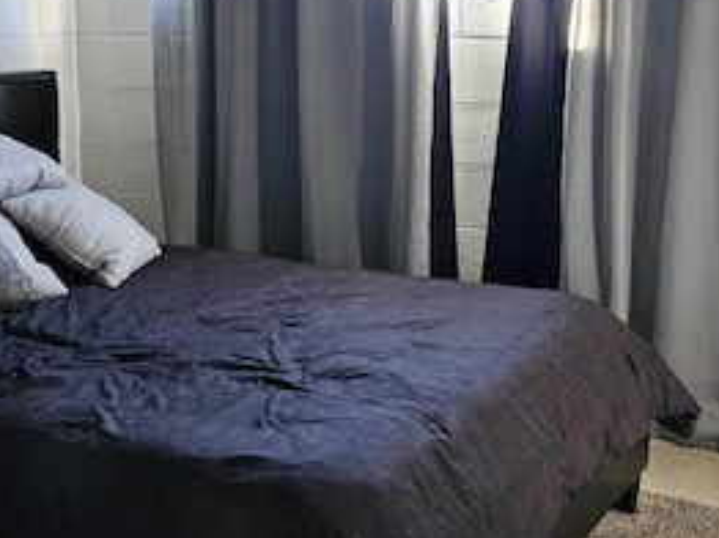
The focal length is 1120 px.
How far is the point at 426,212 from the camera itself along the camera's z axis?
11.4ft

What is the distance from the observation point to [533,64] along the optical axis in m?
3.29

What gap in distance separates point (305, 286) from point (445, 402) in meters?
0.93

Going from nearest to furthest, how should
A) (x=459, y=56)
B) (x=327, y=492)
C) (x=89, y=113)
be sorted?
1. (x=327, y=492)
2. (x=459, y=56)
3. (x=89, y=113)

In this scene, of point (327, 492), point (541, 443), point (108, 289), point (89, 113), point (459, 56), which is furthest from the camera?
point (89, 113)

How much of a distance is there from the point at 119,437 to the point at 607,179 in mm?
1776

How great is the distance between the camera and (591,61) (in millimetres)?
3184

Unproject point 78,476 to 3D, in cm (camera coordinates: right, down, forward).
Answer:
(-47, 35, 188)

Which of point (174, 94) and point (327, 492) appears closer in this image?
point (327, 492)

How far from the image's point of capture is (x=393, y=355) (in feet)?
7.73

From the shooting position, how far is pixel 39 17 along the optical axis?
3.94 metres

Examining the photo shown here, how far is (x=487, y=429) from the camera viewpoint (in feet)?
6.92

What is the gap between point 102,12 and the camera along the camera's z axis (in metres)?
4.04

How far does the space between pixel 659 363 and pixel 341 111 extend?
4.16 ft

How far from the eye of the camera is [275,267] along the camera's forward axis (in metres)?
3.17

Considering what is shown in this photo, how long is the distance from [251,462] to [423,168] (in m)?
1.78

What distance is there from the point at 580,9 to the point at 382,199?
33.3 inches

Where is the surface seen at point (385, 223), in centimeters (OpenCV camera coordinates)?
(8, -15, 357)

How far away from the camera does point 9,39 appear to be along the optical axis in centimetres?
382

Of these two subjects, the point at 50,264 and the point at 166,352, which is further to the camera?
the point at 50,264

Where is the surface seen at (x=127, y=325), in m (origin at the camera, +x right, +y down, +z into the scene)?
(-0.55, 0.13, 2.62)

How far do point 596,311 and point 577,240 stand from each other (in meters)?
0.51

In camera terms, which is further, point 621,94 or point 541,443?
point 621,94
